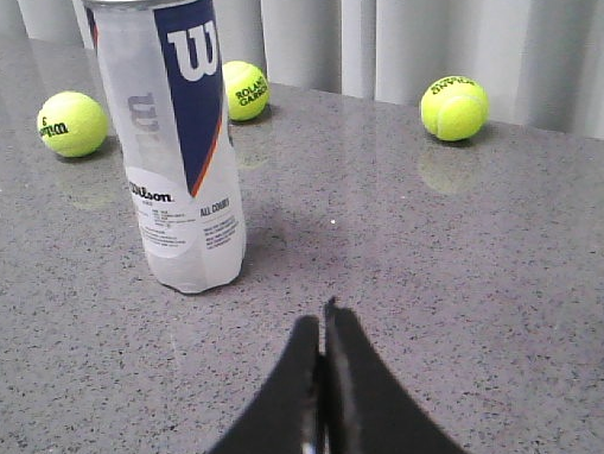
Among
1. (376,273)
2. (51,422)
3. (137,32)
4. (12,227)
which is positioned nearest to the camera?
(137,32)

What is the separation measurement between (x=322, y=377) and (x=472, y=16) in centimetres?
62.6

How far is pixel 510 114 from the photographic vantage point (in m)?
0.648

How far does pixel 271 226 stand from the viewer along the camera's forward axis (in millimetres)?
499

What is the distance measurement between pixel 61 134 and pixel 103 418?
1.128 ft

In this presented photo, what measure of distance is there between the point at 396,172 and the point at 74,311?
0.312 metres

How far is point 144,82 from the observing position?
326mm

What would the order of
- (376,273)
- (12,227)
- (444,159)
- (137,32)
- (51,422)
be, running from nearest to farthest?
(137,32), (51,422), (376,273), (12,227), (444,159)

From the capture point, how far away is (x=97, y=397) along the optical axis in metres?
0.357

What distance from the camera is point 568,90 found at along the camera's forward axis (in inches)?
24.87

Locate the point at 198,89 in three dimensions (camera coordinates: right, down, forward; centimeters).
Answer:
(-6.0, -8.0, 33.9)

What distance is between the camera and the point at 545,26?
0.590m

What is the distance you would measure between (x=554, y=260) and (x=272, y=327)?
219mm

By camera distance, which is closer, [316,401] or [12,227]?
[316,401]

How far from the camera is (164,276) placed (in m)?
0.423

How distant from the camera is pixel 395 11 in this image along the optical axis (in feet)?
2.132

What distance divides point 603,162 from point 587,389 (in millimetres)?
300

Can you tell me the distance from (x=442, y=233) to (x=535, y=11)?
0.274m

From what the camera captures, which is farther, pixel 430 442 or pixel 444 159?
pixel 444 159

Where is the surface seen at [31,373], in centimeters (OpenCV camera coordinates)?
(-16.8, 9.1, 37.5)

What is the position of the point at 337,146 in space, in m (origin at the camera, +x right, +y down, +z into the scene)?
(0.038, -0.085, 0.617)

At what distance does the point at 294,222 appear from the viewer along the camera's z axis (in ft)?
1.644

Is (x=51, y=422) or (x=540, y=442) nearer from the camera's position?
(x=540, y=442)
